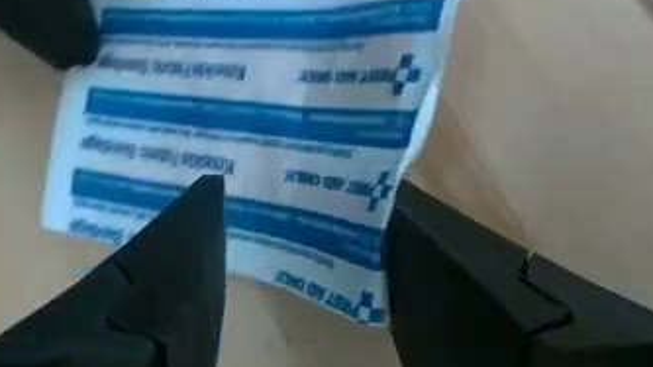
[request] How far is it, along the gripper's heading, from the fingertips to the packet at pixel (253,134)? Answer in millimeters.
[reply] 16 millimeters
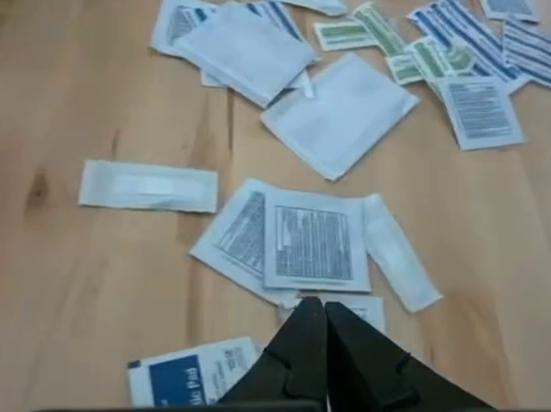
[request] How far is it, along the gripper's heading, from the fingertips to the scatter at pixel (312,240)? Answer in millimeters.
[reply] 95 millimeters
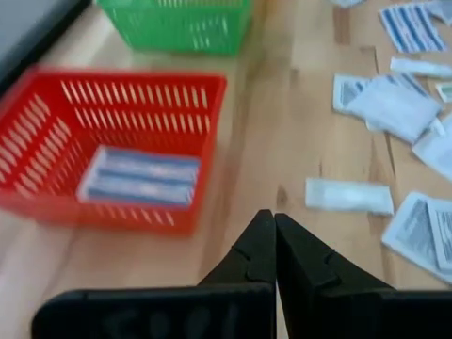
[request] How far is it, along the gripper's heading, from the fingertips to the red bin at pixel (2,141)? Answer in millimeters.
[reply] 101 millimeters
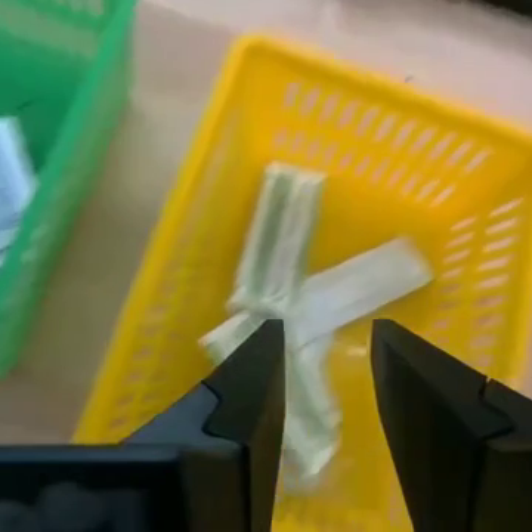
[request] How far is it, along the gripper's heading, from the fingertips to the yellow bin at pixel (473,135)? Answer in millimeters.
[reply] 71 millimeters
